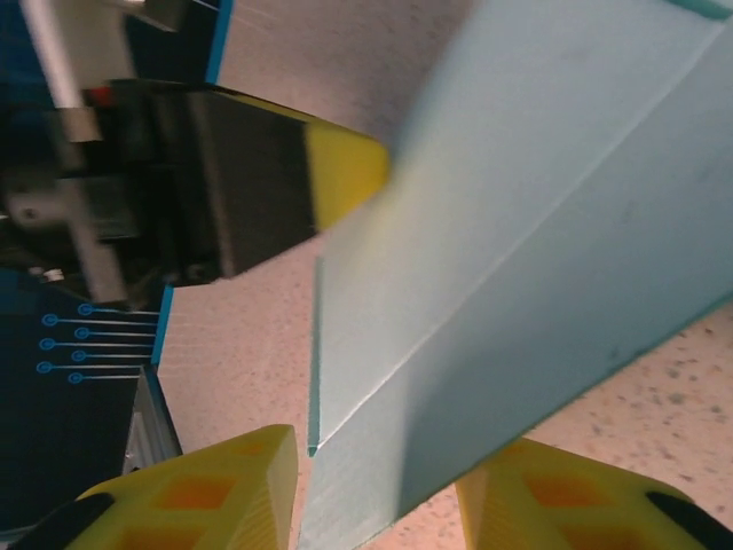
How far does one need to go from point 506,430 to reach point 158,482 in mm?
56

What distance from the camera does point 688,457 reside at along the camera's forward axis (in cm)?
12.2

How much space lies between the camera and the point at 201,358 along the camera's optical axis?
465 millimetres

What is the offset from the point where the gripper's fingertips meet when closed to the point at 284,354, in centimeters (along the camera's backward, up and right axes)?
(-22.3, -1.8, -6.0)

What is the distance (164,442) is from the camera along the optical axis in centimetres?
54.9

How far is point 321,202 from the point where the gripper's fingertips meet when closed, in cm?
8.2

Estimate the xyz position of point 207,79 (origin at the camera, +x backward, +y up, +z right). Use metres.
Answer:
(-0.583, 0.262, -0.210)

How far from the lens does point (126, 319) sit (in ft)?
2.135

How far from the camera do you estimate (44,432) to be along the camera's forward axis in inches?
25.51

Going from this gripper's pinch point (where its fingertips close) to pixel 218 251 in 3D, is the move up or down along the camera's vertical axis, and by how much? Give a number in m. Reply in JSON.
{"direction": "up", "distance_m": 0.044}

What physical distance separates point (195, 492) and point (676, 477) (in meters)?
0.127

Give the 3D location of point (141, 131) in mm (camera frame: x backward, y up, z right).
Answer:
(-136, 45, -69)

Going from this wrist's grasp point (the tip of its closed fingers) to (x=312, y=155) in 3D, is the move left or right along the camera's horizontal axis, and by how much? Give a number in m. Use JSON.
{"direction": "left", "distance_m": 0.019}

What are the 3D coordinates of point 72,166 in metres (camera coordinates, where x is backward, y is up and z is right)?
(-0.127, 0.032, -0.085)

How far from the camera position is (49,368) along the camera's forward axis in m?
0.621

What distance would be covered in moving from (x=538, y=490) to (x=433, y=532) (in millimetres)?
145

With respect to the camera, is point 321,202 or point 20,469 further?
point 20,469

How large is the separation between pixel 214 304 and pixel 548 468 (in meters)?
0.416

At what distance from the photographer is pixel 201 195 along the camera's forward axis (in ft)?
0.469

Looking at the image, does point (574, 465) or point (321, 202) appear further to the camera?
point (321, 202)

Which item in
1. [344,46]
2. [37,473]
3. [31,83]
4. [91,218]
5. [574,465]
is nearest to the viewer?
[574,465]

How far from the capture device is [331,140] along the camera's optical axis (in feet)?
0.466

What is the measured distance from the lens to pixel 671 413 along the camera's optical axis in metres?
0.126

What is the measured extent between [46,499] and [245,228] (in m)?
0.790

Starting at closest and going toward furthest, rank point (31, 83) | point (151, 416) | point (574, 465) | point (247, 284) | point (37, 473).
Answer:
point (574, 465)
point (247, 284)
point (31, 83)
point (151, 416)
point (37, 473)

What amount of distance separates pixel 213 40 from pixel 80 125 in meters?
0.540

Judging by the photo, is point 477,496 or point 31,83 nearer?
point 477,496
